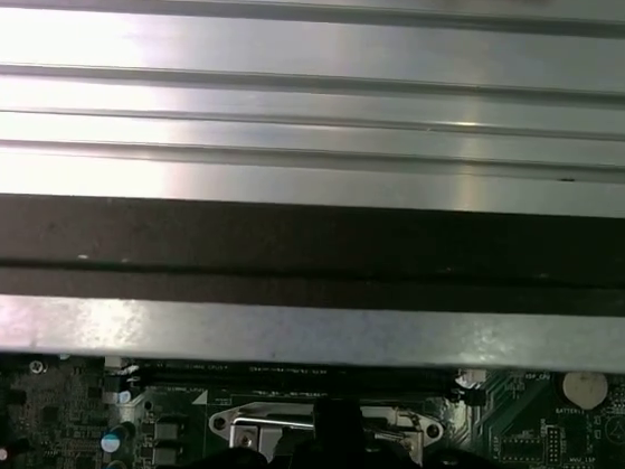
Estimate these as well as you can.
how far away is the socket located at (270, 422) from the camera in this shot 19.0 cm
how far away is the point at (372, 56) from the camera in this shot 23.4 cm
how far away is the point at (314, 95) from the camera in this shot 23.2 cm
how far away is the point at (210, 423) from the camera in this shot 19.2 cm
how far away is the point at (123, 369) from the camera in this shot 18.0 cm
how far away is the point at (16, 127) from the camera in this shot 22.6 cm
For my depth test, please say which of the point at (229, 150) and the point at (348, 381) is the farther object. The point at (229, 150)
